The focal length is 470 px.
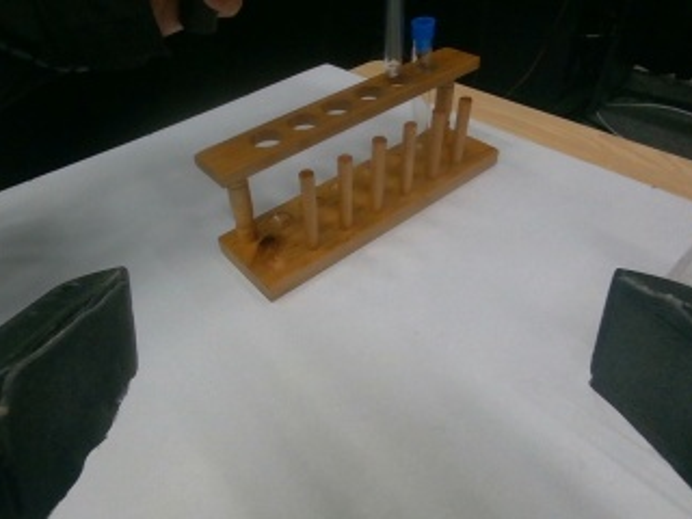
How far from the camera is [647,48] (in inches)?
74.19

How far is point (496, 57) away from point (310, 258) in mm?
1426

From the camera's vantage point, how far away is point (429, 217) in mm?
370

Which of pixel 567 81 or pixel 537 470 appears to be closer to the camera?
pixel 537 470

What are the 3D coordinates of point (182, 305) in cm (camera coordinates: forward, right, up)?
(31.0, -11.0, -3.1)

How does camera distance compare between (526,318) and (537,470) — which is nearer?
(537,470)

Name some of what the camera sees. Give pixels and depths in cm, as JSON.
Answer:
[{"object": "blue cap", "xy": [420, 29], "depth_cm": 33.7}]

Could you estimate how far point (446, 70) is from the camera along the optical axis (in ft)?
1.190

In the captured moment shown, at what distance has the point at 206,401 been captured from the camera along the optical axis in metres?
0.257

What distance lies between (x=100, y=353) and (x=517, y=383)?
23.7cm

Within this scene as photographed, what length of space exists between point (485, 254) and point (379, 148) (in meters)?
0.106

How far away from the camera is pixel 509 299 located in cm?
30.7

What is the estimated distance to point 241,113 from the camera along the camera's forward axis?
20.22 inches

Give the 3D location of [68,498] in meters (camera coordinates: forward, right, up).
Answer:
(0.217, -0.134, -0.116)

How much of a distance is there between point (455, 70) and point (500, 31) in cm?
126.9

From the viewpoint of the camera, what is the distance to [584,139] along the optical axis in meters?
0.482

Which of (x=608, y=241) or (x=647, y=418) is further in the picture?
(x=608, y=241)

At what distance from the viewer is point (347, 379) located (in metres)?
0.266
